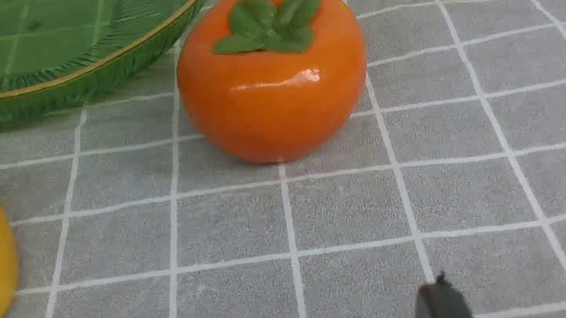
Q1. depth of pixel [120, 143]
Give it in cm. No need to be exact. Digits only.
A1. 34

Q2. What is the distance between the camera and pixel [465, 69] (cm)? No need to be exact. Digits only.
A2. 35

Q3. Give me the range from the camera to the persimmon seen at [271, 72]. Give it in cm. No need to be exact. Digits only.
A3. 28

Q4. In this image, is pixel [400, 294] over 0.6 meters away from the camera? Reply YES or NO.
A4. NO.

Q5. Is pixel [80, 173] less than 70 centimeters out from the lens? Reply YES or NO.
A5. YES.

